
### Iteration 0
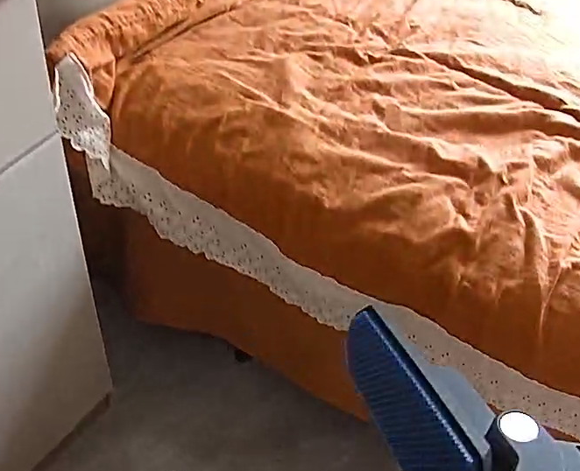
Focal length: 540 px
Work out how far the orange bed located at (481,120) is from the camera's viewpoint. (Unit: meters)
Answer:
0.726
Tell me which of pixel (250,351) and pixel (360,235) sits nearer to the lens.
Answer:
pixel (360,235)
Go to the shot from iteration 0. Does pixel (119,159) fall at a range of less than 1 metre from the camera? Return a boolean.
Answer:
true
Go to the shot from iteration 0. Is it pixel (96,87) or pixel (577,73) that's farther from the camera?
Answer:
pixel (577,73)

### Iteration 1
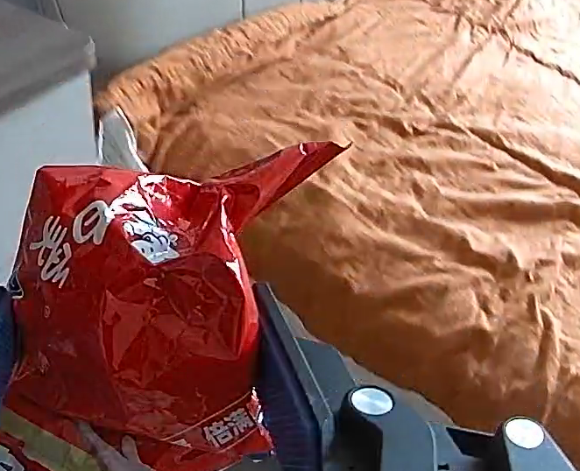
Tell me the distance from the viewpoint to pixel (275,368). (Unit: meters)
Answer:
0.100
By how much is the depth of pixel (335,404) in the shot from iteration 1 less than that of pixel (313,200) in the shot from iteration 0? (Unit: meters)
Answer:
0.523
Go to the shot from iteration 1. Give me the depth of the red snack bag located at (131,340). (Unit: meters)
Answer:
0.098
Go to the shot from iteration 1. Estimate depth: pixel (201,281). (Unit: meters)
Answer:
0.099
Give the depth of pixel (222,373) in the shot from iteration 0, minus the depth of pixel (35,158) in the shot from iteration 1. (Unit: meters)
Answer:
0.624
